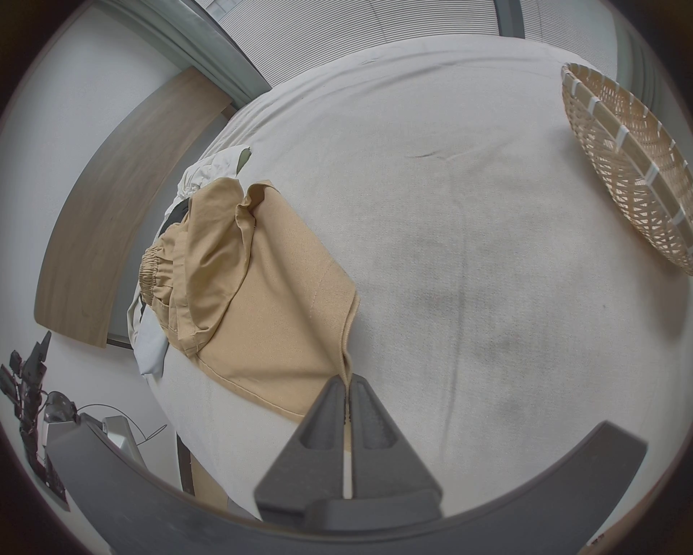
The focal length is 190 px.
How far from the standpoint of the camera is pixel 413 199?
15.4 centimetres

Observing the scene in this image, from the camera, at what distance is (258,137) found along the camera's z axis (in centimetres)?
39.1

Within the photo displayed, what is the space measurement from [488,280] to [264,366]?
189 millimetres

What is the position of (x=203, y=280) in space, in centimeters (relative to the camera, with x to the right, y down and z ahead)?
(-15.2, 0.2, 17.1)

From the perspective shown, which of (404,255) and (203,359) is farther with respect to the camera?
(203,359)

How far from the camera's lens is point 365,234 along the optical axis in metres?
0.164

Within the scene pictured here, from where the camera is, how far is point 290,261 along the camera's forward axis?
13.2 cm

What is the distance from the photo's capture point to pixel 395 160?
177mm

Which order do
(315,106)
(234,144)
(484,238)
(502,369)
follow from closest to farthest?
(502,369), (484,238), (315,106), (234,144)

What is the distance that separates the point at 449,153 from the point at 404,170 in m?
0.051

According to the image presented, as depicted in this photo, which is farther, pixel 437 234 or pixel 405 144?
pixel 405 144

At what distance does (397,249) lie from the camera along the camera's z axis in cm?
14.7

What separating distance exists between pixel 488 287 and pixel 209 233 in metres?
0.258

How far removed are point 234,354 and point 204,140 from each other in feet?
4.143

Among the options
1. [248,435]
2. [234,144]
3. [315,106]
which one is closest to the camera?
[248,435]

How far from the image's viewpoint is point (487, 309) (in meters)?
0.105

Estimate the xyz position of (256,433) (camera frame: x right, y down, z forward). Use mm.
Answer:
(-90, 155, 143)

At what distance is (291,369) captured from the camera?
0.134 metres

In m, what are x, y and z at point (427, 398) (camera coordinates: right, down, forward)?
(0.054, 0.078, 0.104)

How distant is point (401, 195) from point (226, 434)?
0.324 m

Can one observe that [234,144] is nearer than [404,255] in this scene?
No

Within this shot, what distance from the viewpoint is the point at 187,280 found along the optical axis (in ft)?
0.518

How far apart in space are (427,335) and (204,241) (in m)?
0.225
